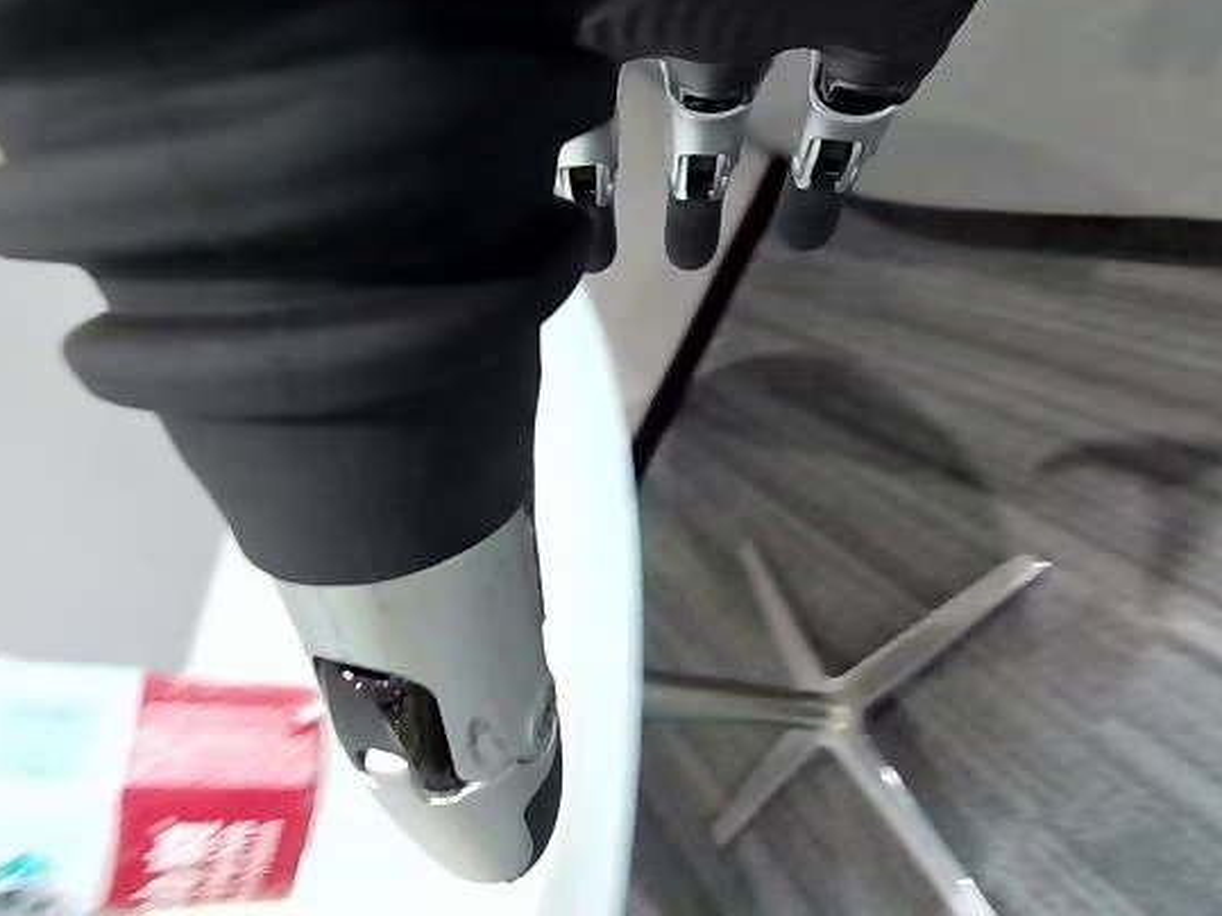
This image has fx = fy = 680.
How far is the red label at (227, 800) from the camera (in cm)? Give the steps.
Actual span: about 4.9 cm
Endpoints: (127, 787), (312, 811)
Span in the image = sqrt((312 - 127)^2 + (811 - 787)^2) = 187 px
Distance from the camera = focal length * actual span / span in the image = 680 * 4.9 / 187 = 17.8 cm
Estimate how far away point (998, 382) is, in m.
0.657
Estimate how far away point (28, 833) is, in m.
0.161
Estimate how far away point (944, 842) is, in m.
0.574
